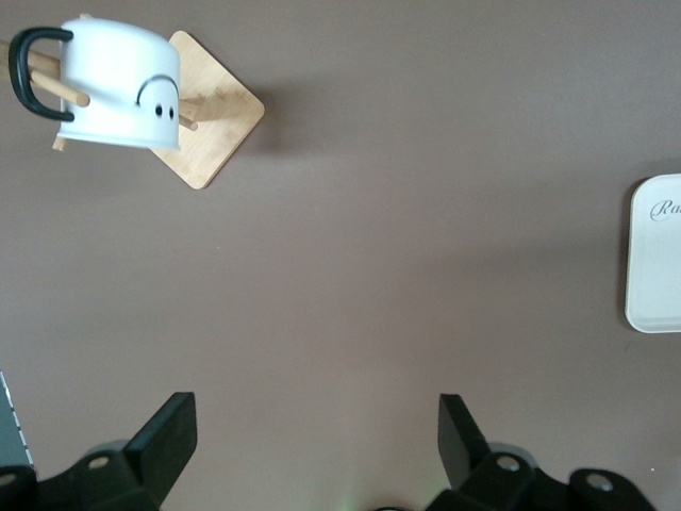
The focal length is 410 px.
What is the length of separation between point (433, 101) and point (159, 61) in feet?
1.18

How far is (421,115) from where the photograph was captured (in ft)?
1.84

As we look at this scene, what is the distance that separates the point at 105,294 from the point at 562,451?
2.544ft

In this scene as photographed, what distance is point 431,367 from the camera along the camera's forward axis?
63.8 centimetres

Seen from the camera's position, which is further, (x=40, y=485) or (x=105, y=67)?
(x=105, y=67)

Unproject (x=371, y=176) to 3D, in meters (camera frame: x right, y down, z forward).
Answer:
(0.040, -0.119, 0.585)

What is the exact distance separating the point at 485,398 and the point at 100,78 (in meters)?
0.63

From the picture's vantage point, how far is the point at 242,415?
0.69m

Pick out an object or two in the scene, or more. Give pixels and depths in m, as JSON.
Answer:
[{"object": "cream tray", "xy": [653, 257], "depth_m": 0.565}, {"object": "cup", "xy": [117, 92], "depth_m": 0.307}]

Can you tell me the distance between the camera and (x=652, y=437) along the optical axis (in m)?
0.62

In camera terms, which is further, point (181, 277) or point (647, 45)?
point (181, 277)

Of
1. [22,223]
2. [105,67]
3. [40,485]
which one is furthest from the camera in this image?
[22,223]

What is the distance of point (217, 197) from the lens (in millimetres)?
615

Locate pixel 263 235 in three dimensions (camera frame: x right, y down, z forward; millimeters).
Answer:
(-121, -36, 621)

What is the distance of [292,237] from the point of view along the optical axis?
0.62m

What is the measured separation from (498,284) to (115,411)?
0.68 m

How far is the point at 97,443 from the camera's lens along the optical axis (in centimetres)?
73.7

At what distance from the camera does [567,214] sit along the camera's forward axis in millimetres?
568
